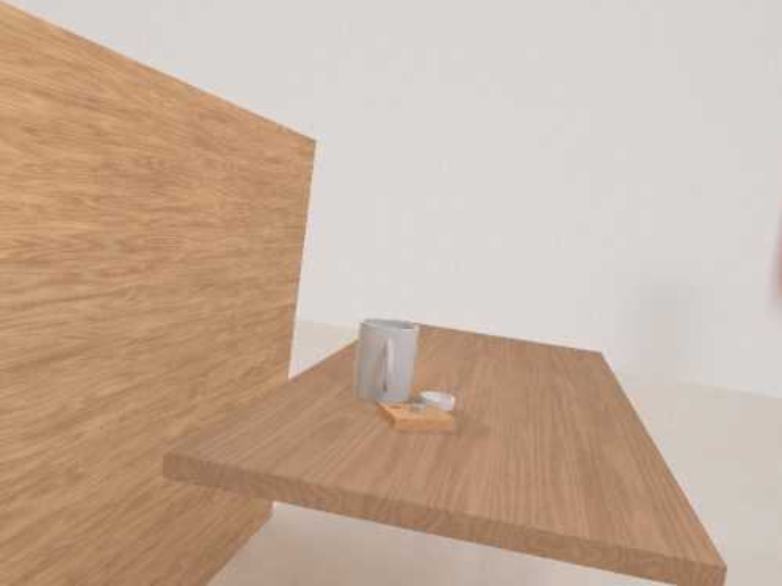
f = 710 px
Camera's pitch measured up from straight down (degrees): 84
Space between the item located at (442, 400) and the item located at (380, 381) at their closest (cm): 2.1
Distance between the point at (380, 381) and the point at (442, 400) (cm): 11.1
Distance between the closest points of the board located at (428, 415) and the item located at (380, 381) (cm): 3.1
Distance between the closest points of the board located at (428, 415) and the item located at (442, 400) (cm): 2.2
